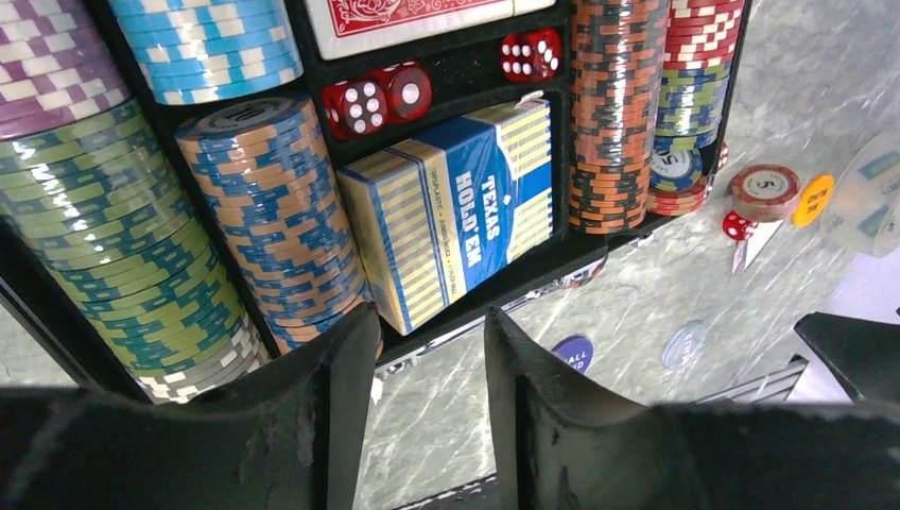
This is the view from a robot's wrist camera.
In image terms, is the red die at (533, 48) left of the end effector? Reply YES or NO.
NO.
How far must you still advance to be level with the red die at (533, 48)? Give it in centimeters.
8.8 cm.
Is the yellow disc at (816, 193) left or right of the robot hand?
Right.
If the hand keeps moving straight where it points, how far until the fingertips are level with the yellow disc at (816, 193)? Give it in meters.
0.219 m.
